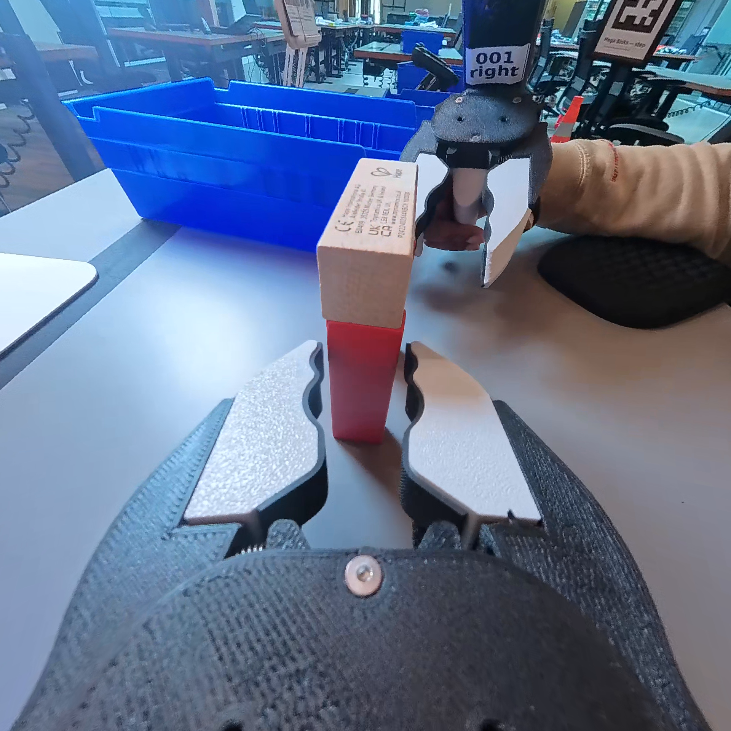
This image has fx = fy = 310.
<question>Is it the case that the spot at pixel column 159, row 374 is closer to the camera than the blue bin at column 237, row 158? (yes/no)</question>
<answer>Yes.</answer>
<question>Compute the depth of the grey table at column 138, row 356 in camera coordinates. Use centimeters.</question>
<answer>About 21.6 centimeters.</answer>
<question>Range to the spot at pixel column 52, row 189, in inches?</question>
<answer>About 81.2 inches.</answer>
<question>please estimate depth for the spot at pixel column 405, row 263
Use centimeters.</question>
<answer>About 9.3 centimeters.</answer>
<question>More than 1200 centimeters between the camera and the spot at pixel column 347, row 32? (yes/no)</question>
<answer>No.</answer>
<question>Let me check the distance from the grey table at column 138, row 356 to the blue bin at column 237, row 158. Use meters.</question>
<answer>About 0.190 meters.</answer>
